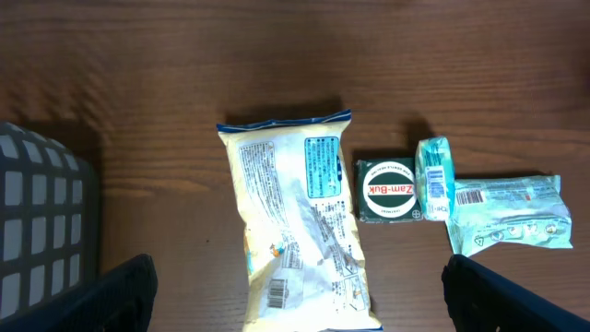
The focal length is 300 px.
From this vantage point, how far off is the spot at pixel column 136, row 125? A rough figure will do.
~33 centimeters
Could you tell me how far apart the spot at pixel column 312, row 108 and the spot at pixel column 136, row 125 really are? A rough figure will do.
~20 centimeters
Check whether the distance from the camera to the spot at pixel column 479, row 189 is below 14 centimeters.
no
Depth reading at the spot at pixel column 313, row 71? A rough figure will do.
~34 centimeters
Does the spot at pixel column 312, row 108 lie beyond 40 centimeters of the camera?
no
